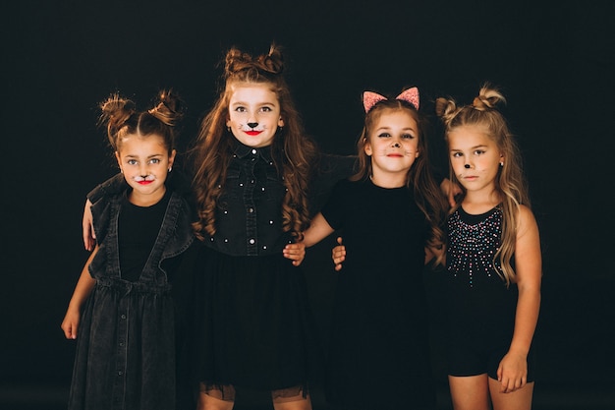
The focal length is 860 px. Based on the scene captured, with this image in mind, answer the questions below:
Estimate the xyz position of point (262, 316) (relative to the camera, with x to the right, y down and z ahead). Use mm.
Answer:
(-163, 404, 3127)

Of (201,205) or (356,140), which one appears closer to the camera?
(201,205)

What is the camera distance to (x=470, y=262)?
3018mm

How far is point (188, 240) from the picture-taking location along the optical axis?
10.4 feet

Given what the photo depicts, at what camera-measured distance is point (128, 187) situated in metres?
3.27

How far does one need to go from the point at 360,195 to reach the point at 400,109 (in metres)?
0.35

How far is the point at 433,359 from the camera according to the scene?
4121 millimetres

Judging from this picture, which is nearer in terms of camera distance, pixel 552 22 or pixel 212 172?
pixel 212 172

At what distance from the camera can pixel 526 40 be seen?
3920 millimetres

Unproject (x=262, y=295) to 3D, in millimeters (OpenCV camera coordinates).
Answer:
(-163, 329, 3127)

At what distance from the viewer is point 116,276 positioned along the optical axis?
311 centimetres

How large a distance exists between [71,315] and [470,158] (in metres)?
1.59

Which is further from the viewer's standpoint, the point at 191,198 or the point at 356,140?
the point at 356,140

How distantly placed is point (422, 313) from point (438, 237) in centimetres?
28

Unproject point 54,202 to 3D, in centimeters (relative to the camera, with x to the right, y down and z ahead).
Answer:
(-121, -1, 411)

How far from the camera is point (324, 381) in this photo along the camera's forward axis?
10.6 feet

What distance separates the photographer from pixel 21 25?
157 inches

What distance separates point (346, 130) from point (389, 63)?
366 millimetres

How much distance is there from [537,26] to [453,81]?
451 mm

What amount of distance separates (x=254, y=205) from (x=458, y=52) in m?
1.38

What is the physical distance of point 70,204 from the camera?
4.11m
